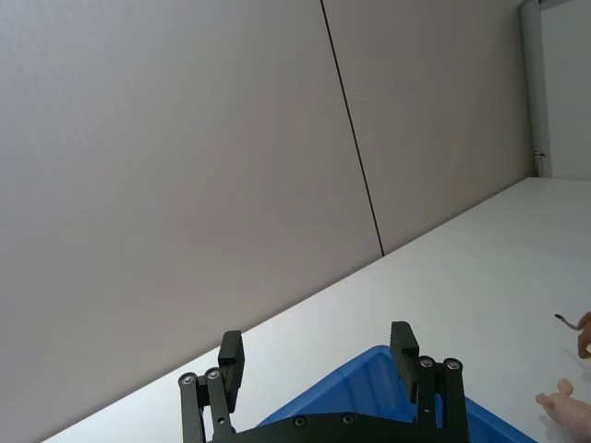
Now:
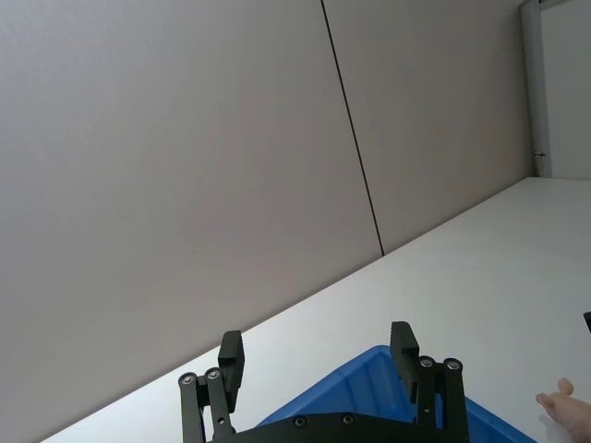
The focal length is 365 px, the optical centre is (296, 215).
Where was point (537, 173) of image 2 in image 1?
[538, 173]
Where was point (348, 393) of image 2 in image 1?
[348, 393]
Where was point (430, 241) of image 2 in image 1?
[431, 241]
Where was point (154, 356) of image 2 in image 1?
[155, 357]
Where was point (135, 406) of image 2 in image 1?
[135, 406]
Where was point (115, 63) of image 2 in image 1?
[116, 64]
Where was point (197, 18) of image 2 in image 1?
[197, 19]
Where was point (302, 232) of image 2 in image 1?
[302, 232]
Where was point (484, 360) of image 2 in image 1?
[484, 360]
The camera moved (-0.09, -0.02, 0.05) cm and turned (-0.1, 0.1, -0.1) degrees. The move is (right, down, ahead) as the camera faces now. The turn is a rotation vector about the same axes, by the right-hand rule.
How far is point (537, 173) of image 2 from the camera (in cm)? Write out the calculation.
In image 1: (538, 173)
Lens distortion: small
With the camera's turn undone = (538, 173) rotated by (0.1, -0.1, 0.1) degrees = (537, 173)
Disparity in x = 537 - 537 = 0 px, too small to triangulate
Depth by eye ≈ 82.1 cm
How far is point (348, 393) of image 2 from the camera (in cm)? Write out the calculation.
In image 1: (348, 393)
Lens distortion: small
With the camera's turn undone = (348, 393) rotated by (0.1, -0.1, 0.1) degrees = (347, 392)
Disparity in x = 347 - 348 = -1 px, too small to triangulate
Depth by eye ≈ 31.7 cm
